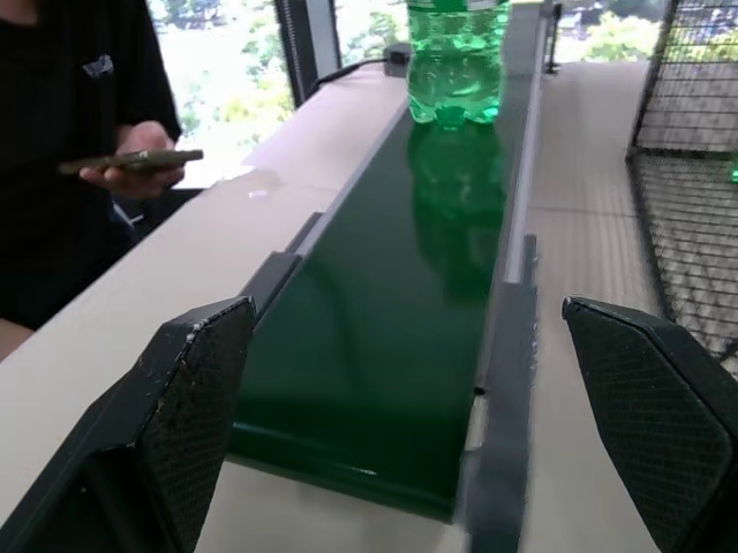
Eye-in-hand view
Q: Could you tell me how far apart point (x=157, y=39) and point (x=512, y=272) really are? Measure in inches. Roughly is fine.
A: Roughly 29 in in a straight line.
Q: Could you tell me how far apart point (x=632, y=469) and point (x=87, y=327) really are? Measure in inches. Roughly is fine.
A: Roughly 12 in in a straight line.
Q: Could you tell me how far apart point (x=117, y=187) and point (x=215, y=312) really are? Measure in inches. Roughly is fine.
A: Roughly 22 in in a straight line.
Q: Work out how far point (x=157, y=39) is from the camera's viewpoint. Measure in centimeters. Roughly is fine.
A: About 70 cm from the camera.
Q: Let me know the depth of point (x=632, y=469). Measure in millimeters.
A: That's 75 mm.
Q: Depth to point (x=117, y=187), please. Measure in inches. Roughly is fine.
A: Maybe 22 in.
